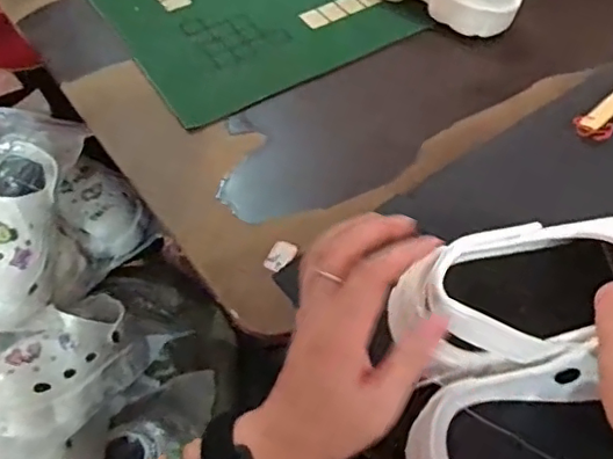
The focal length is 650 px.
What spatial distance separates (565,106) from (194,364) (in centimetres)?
61.8

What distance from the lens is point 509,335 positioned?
40.5cm

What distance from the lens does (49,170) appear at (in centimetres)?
82.0

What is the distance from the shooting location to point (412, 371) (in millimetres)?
367

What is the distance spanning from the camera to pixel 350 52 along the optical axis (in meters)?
0.880

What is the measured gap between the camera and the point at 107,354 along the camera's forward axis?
80.0 centimetres

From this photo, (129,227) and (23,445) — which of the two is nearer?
(23,445)

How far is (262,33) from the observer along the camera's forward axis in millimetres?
901

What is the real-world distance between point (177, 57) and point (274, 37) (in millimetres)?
137

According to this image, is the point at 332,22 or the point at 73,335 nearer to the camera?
the point at 73,335

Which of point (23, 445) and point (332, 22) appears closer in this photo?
point (23, 445)

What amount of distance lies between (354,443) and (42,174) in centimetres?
60.3

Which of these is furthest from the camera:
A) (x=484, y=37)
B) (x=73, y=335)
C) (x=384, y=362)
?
(x=484, y=37)

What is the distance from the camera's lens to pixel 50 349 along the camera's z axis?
2.428ft

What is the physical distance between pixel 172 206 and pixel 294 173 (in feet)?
0.480

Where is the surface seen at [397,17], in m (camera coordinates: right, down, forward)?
(0.127, -0.298, 0.914)

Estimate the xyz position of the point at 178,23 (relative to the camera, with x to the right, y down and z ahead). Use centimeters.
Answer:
(-18.1, -29.1, 90.4)

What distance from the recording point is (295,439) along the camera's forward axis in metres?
0.365

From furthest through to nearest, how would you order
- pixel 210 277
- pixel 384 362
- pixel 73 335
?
pixel 73 335 > pixel 210 277 > pixel 384 362

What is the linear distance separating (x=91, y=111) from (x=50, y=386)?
0.343m

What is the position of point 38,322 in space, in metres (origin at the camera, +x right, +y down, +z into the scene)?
(-0.321, 0.112, 0.770)

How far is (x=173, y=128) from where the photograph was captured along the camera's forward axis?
77.9 centimetres

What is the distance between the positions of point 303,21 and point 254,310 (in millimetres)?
458
